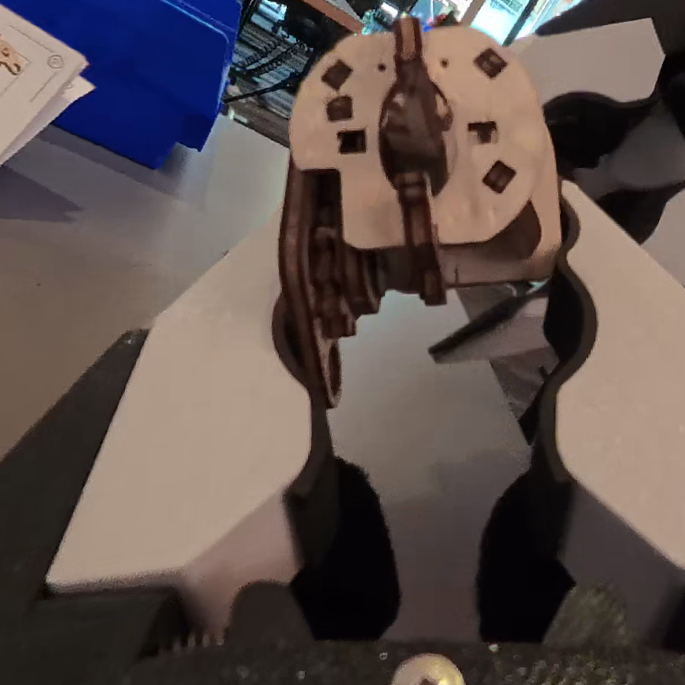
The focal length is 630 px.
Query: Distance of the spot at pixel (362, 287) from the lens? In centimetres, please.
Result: roughly 10.1 cm
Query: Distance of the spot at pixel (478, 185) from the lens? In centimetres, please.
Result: roughly 9.3 cm
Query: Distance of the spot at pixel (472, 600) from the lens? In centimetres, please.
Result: roughly 25.3 cm
